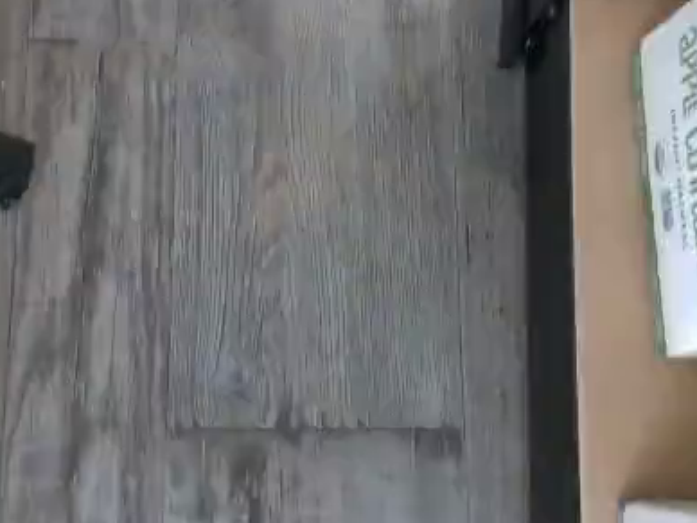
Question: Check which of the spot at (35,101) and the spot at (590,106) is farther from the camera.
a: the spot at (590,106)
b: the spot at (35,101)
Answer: b

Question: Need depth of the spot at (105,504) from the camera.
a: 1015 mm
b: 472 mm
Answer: b

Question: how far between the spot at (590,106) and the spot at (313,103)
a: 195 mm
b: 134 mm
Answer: b

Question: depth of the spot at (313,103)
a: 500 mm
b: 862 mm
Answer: a

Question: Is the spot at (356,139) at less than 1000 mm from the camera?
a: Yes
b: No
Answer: a

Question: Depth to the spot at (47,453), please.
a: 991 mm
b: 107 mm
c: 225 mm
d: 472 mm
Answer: d

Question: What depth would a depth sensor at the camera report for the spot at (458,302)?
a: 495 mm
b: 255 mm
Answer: a

